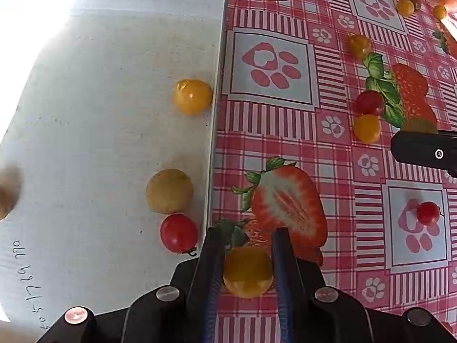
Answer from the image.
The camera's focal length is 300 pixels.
quick one: does the white tray at pixel (54, 102) move right or left to get to the yellow cherry tomato at pixel (192, 95)?
Answer: Right.
Would you say the yellow cherry tomato at pixel (192, 95) is wider than 10 mm?
Answer: Yes.
